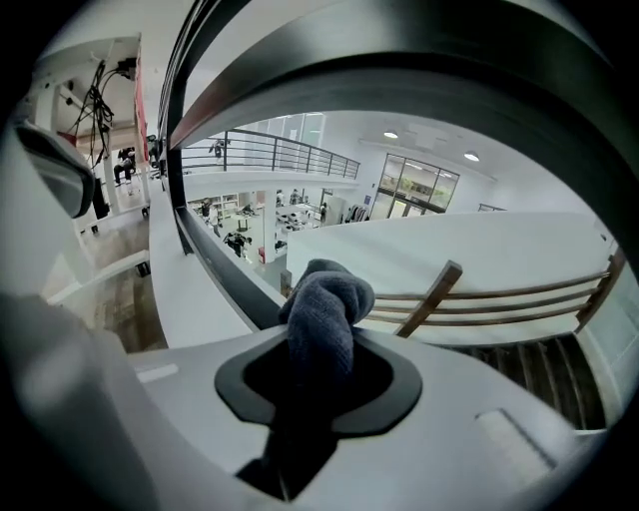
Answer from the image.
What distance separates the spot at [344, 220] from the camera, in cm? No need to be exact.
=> around 819cm
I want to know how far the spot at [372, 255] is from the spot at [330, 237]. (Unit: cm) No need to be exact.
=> around 57cm
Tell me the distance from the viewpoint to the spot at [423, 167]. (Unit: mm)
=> around 5417mm
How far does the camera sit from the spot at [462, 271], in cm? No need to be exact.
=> around 101cm
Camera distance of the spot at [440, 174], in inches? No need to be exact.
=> around 202in
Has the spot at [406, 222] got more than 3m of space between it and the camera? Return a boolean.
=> false
